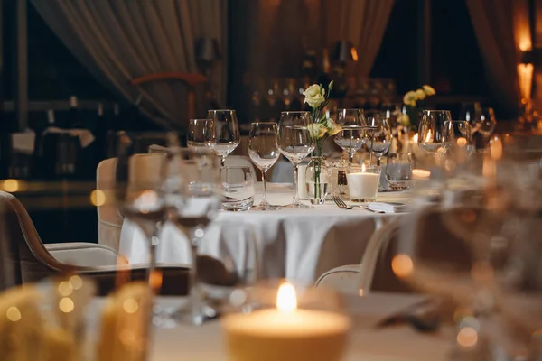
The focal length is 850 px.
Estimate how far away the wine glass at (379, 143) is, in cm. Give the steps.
Opposite edges: (379, 115), (379, 165)
Real size ≈ 17.9 cm
Size in pixels = 165 - 115 = 50 px
Distance = focal length × real size / size in pixels = 850 × 17.9 / 50 = 304.3 cm
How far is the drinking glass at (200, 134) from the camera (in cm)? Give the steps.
Opposite edges: (200, 118), (200, 149)
Real size ≈ 10.7 cm
Size in pixels = 149 - 118 = 31 px
Distance = focal length × real size / size in pixels = 850 × 10.7 / 31 = 293.4 cm
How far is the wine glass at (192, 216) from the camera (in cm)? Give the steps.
Opposite edges: (192, 149), (192, 324)
Real size ≈ 20.8 cm
Size in pixels = 324 - 149 = 175 px
Distance = focal length × real size / size in pixels = 850 × 20.8 / 175 = 101.0 cm
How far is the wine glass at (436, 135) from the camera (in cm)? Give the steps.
Opposite edges: (434, 110), (434, 155)
Real size ≈ 16.3 cm
Size in pixels = 155 - 110 = 45 px
Distance = focal length × real size / size in pixels = 850 × 16.3 / 45 = 307.9 cm
